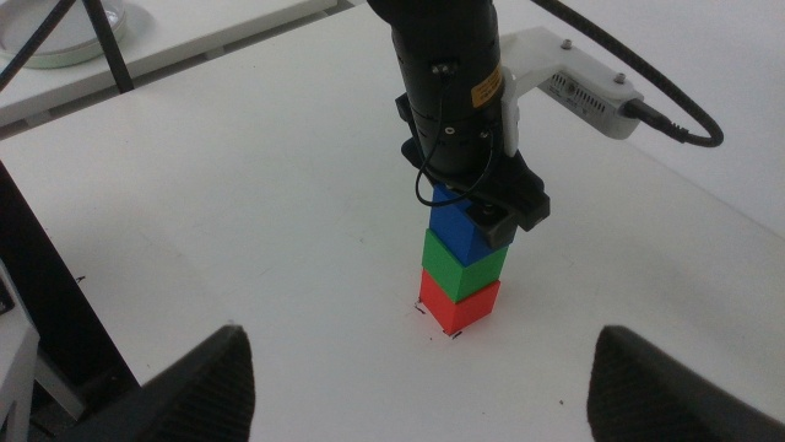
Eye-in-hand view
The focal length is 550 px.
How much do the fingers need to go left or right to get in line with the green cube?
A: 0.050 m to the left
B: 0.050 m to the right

B

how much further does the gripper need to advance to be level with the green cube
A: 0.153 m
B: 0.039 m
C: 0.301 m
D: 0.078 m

C

